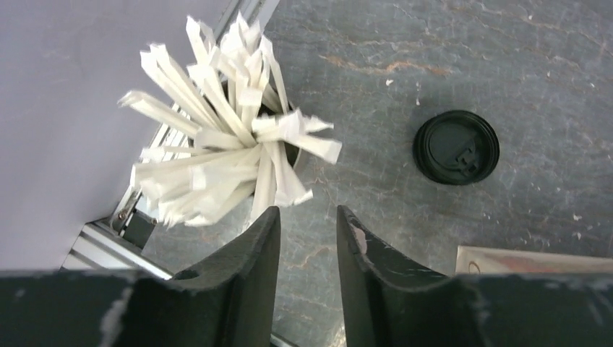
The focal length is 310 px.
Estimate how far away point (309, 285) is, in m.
0.44
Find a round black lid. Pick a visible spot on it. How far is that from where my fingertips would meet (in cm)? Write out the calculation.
Where the fingertips would meet: pixel (307, 213), depth ≈ 14.9 cm
Round black lid: pixel (456, 147), depth ≈ 38.4 cm
Forward = object depth − fingertip depth = 38.4 − 14.9 = 23.5 cm
Right of the fingertips ≈ 18.1 cm
Down from the fingertips ≈ -5.2 cm
Straight-line distance = √(forward² + right² + down²) = √(23.5² + 18.1² + (-5.2)²) = 30.1 cm
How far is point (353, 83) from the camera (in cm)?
42.4
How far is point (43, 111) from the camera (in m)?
0.28
